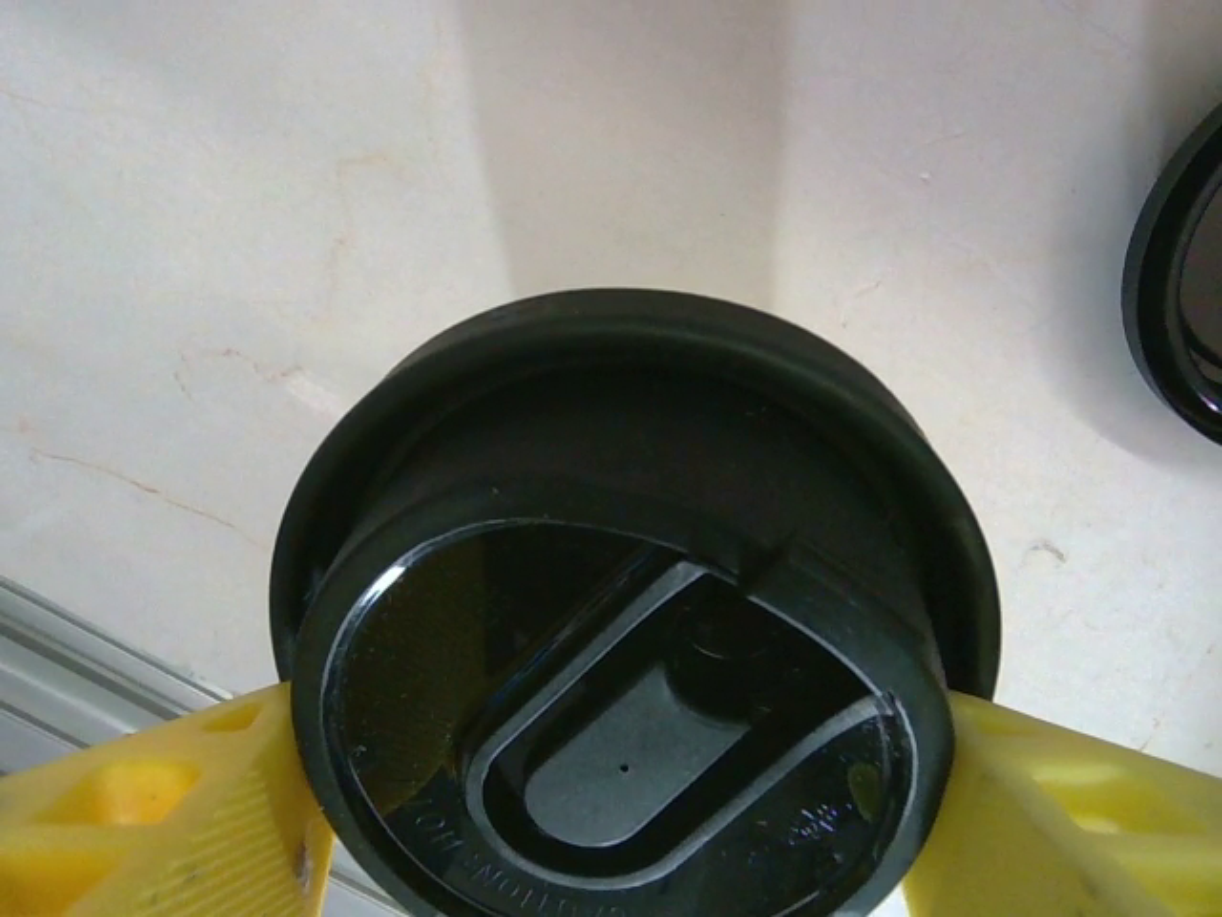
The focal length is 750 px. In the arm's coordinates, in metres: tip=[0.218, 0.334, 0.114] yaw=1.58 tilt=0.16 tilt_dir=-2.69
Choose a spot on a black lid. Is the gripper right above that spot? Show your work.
Black lid: pixel (631, 631)
Where the gripper would land: (618, 726)
Offset right in the image: about 0.001 m
Offset up in the image: about 0.018 m
Image right, in the arm's axes = (cos(yaw), sin(yaw)) = (cos(1.58), sin(1.58)) = (-0.009, 1.000)
Image up, in the arm's axes = (-sin(yaw), cos(yaw)) = (-1.000, -0.009)
Move = offset right * image right + offset up * image up = 0.001 * (-0.009, 1.000) + 0.018 * (-1.000, -0.009) = (-0.018, 0.001) m
Target = tip + move = (0.218, 0.334) + (-0.018, 0.001) = (0.200, 0.335) m
Distance to move = sqrt((-0.018)^2 + 0.001^2) = 0.018 m
Lined up (within 0.02 m)? 0.018 < 0.02, so yes
